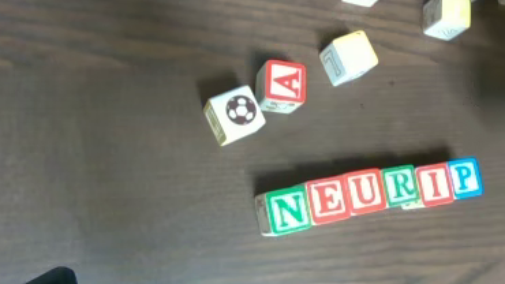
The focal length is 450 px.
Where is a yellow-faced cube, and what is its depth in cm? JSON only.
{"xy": [446, 8], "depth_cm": 38.5}
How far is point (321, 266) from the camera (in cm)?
33.0
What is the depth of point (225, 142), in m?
0.31
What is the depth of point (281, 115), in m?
0.34
